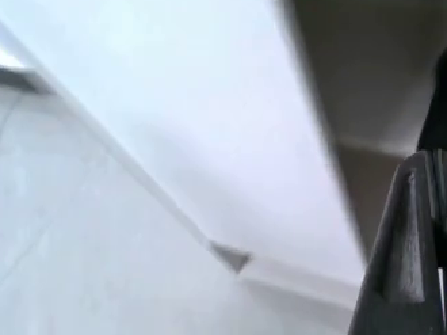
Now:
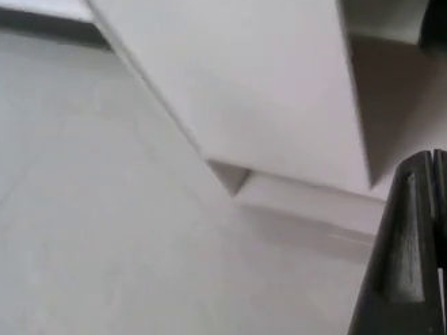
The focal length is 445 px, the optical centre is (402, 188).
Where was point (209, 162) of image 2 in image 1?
[210, 245]
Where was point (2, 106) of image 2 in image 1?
[22, 168]
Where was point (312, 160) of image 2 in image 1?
[309, 256]
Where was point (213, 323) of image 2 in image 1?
out of view
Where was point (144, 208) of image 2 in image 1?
[148, 279]
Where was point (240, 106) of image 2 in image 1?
[235, 209]
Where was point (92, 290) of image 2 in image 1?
out of view
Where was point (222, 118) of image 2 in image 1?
[219, 216]
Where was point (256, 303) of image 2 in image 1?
out of view
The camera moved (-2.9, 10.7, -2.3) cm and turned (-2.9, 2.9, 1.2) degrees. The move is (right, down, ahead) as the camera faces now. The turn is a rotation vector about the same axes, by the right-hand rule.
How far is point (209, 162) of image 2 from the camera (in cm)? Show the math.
In image 1: (210, 245)
Lens distortion: small
Without the rotation = (210, 245) rotated by (2.9, -2.9, -1.2) degrees = (185, 228)
Parallax in y = 228 − 162 = 66 px
Pixels from centre = 228 − 188 = 40 px
Depth = (focal length × move down − pixels from centre × move ahead) / parallax = (445 × 10.7 − 40 × (-2.3)) / 66 = (4761.5 − (-92)) / 66 = 4853.5 / 66 = 73.5 cm
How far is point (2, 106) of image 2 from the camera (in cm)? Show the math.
In image 1: (22, 168)
Lens distortion: too large to triangulate
Depth ≈ 101.2 cm
